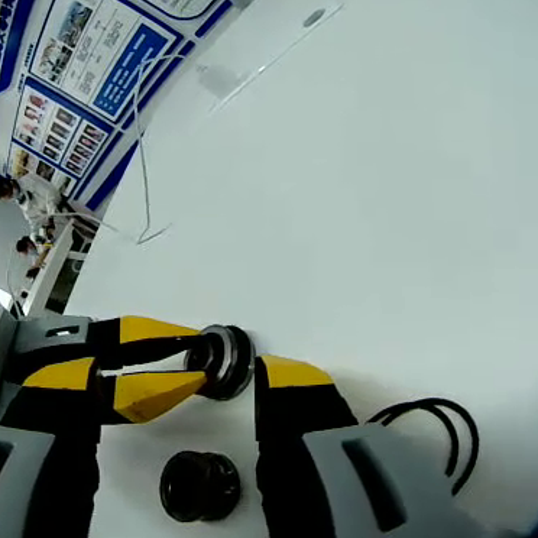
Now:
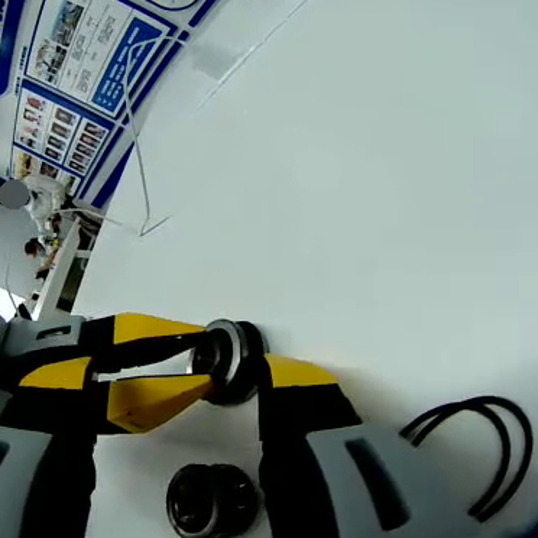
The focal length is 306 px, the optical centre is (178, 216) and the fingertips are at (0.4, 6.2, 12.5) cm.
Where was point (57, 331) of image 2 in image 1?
[64, 330]
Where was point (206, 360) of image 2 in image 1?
[200, 359]
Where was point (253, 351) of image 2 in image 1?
[242, 352]
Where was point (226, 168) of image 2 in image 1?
[224, 187]
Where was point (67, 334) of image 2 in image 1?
[75, 333]
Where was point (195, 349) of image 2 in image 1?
[192, 349]
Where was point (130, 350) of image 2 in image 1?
[132, 350]
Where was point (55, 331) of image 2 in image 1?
[63, 330]
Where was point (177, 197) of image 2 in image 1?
[176, 206]
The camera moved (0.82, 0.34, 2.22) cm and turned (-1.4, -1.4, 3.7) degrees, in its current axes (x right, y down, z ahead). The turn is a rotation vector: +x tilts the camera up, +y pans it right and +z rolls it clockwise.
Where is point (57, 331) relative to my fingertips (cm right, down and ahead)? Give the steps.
Match in image 1: (64, 330)
Lens distortion: too large to triangulate
Depth ≈ 16.0 cm
Right of the camera ≈ -7.1 cm
Down from the camera ≈ 6.8 cm
Offset = (right, down, depth) - fingertips = (-7.1, 6.8, 16.0) - (0.4, 6.2, 12.5) = (-7.5, 0.6, 3.5) cm
Is that point where the fingertips would close? no
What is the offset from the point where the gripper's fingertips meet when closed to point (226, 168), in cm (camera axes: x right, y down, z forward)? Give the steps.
Match in image 1: (224, 187)
Lens distortion: small
With the camera's turn undone = (224, 187) rotated by (1.4, 1.4, -3.7) degrees = (230, 176)
Shift in y = 176 - 168 = 8 px, too small to triangulate
Depth ≈ 26.8 cm
Right of the camera = (x - centre x) × depth / focal length = (226 - 178) × 26.8 / 306 = 4.2 cm
Down from the camera = (y - centre y) × depth / focal length = (168 - 216) × 26.8 / 306 = -4.2 cm
Offset = (right, down, depth) - fingertips = (4.2, -4.2, 26.8) - (0.4, 6.2, 12.5) = (3.8, -10.4, 14.3) cm
Is that point where the fingertips would close? no
